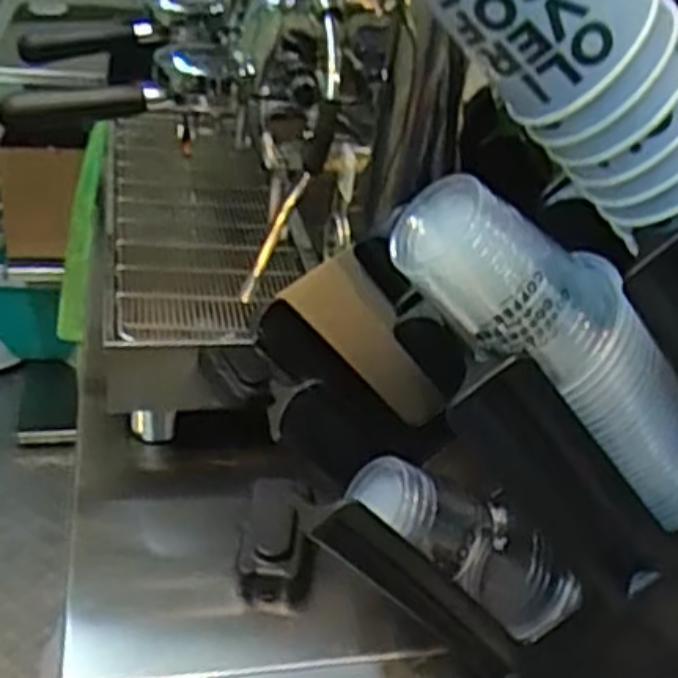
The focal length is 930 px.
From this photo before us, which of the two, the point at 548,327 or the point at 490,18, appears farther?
the point at 548,327

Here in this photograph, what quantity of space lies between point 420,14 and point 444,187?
0.632 feet

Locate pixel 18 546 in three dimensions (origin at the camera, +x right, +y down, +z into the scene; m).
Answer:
(-0.642, 0.415, 1.879)

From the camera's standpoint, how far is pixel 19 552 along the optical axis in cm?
187.0

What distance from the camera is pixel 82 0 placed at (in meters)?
1.991

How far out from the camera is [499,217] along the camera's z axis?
0.440 m

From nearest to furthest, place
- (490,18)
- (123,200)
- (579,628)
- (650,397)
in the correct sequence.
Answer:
(490,18)
(650,397)
(579,628)
(123,200)

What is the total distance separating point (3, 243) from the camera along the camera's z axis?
2.248 metres

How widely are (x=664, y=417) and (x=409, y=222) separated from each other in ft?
0.620

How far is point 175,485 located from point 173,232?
0.250 m

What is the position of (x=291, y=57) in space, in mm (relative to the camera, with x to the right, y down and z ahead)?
(-39, -235, 768)

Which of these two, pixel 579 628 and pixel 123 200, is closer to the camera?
pixel 579 628

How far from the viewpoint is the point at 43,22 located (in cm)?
206.4

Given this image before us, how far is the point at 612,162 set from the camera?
43.0cm

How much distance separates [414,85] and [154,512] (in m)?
0.409

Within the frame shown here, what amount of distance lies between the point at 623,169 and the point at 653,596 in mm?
288

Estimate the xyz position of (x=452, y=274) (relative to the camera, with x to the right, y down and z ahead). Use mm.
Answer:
(55, -31, 449)

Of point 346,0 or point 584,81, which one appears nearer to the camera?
point 584,81

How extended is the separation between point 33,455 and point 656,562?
5.948ft

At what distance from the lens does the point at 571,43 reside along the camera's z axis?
0.394 meters

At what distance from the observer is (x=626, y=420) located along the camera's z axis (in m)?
0.509

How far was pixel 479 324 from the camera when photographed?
470 millimetres

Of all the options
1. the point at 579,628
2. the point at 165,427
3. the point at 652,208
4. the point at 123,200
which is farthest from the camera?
the point at 123,200
